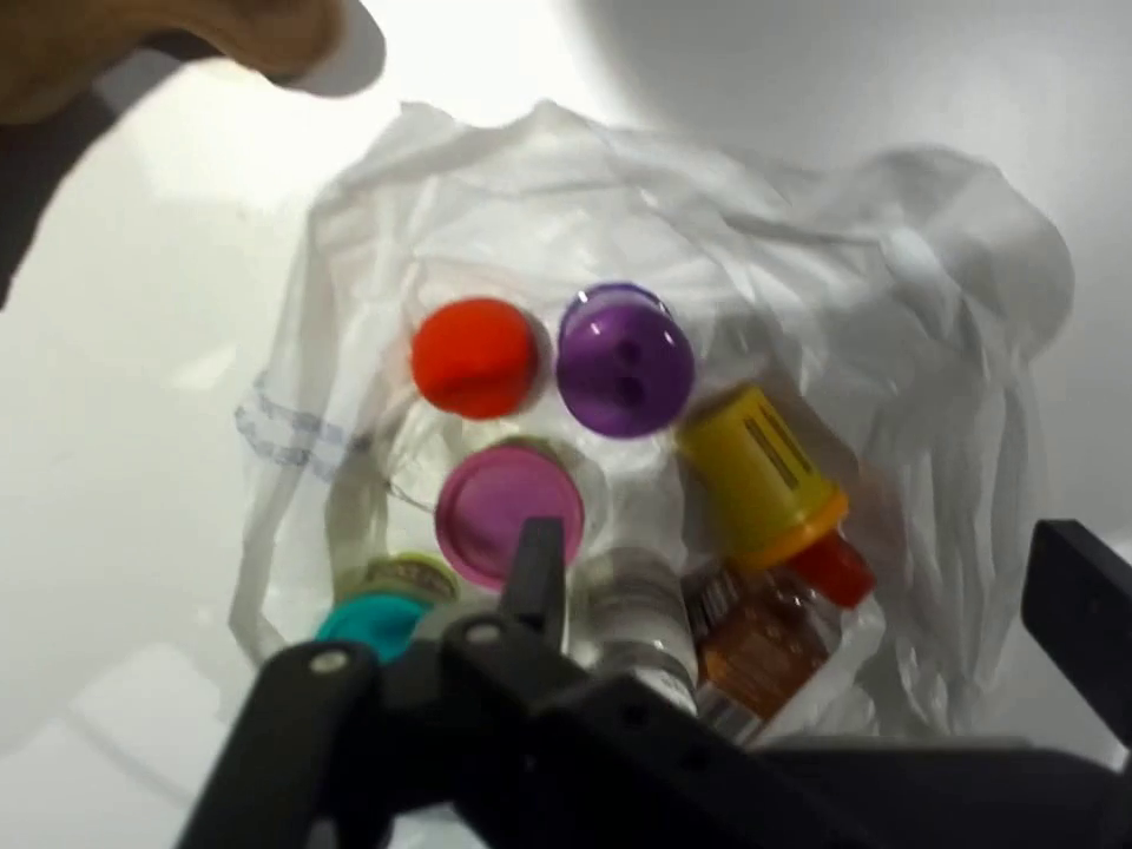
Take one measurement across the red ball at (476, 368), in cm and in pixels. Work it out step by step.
Actual size ≈ 4.3 cm
Endpoints: (476, 297), (476, 420)
Size in pixels = 420 - 297 = 123 px
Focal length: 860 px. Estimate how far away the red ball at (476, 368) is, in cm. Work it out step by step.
Depth = focal length * actual size / size in pixels = 860 * 4.3 / 123 = 30.1 cm
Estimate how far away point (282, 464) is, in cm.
30.1
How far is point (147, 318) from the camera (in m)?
0.326
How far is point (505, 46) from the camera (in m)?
0.306
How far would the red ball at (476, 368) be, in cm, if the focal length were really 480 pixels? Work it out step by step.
Depth = focal length * actual size / size in pixels = 480 * 4.3 / 123 = 16.8 cm
